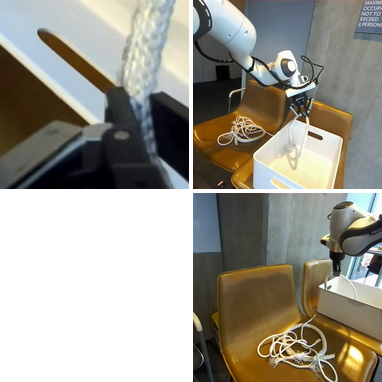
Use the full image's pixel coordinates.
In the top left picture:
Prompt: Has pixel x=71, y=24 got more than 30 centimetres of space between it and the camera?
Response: yes

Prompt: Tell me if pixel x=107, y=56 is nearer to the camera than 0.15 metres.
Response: no

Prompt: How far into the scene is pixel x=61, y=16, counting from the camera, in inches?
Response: 14.6

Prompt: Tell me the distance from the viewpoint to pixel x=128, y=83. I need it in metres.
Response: 0.167

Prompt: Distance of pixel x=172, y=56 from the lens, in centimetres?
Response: 38.0

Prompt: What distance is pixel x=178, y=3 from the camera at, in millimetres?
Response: 372

